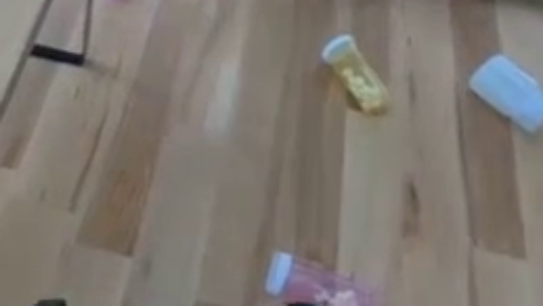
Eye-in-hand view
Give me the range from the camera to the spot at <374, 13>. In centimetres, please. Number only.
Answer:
63.9
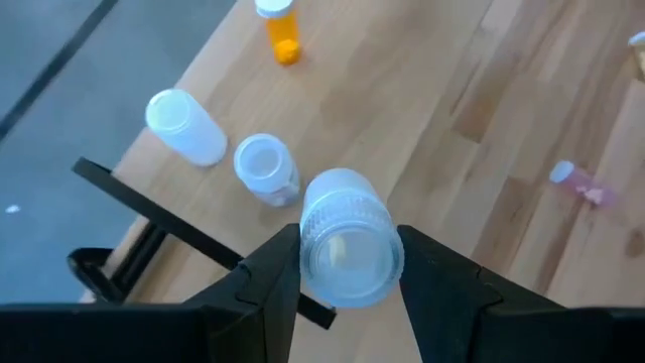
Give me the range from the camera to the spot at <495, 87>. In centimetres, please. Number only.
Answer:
41.7
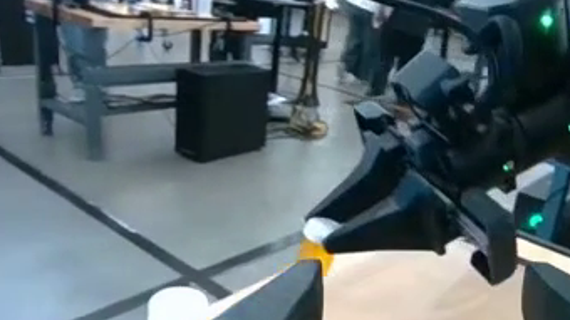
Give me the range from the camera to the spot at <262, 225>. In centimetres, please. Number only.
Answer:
286.6
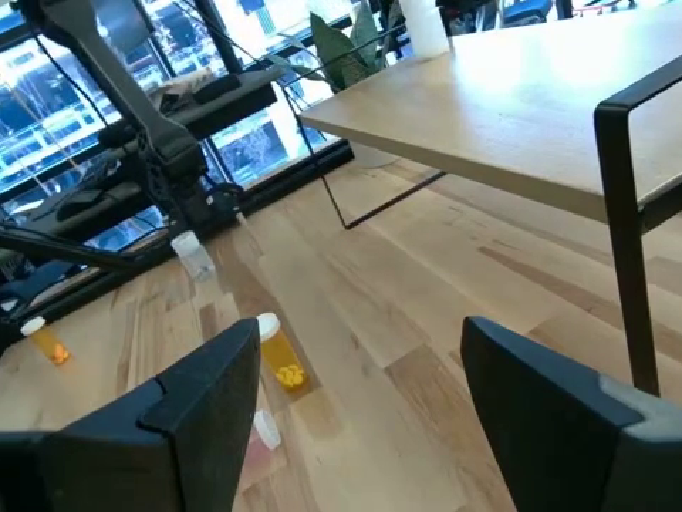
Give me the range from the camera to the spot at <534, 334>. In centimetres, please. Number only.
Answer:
31.4
